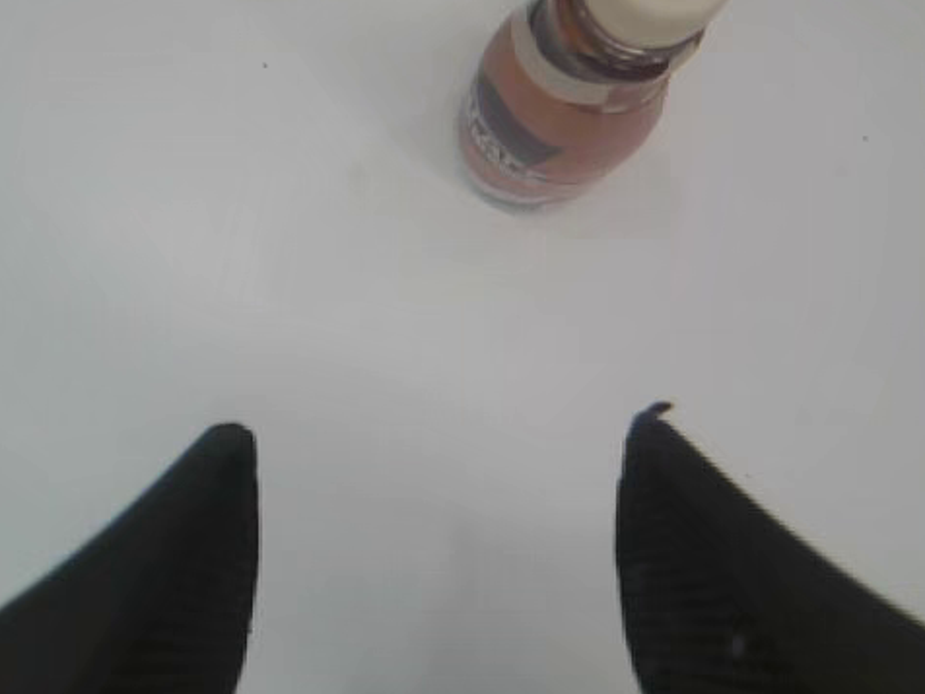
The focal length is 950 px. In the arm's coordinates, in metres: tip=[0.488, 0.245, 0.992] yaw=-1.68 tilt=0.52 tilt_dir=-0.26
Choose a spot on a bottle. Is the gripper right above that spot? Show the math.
Bottle: pixel (570, 84)
Where the gripper would land: (375, 413)
Offset right in the picture ≈ 0.044 m
Offset up in the picture ≈ 0.090 m
Picture right, in the arm's axes = (cos(yaw), sin(yaw)) = (cos(-1.68), sin(-1.68)) = (-0.109, -0.994)
Picture up, in the arm's axes = (-sin(yaw), cos(yaw)) = (0.994, -0.109)
Move = offset right × picture right + offset up × picture up = 0.044 × (-0.109, -0.994) + 0.090 × (0.994, -0.109) = (0.085, -0.054) m
Target = tip + move = (0.488, 0.245) + (0.085, -0.054) = (0.573, 0.191) m
Length of the move = √(0.085² + (-0.054)²) = 0.101 m
Lined up (within 0.02 m)? 0.101 ≥ 0.02, so no
